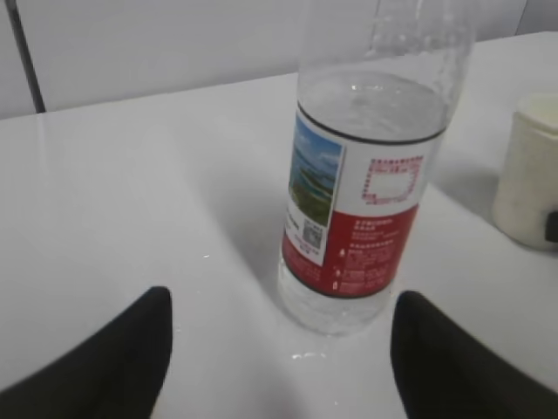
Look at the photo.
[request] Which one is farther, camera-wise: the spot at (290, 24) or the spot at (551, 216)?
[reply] The spot at (290, 24)
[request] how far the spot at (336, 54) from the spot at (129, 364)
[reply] ~0.519 metres
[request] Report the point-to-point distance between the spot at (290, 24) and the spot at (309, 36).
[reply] ~0.032 metres
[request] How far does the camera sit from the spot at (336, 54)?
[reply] ~0.550 metres
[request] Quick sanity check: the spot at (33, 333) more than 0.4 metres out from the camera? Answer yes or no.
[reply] No
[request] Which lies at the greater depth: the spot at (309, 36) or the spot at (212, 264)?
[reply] The spot at (309, 36)
